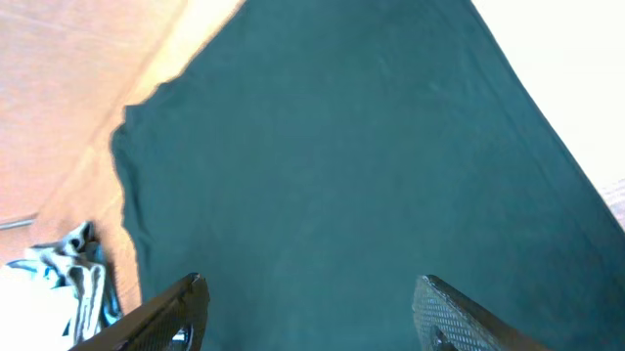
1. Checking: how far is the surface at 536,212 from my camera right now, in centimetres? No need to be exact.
25 cm
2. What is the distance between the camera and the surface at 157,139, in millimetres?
536 mm
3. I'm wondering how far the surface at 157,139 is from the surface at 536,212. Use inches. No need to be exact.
21 in
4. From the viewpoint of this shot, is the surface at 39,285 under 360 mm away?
No
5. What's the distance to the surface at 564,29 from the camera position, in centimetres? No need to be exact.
23 cm
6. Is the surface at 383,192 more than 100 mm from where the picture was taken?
Yes
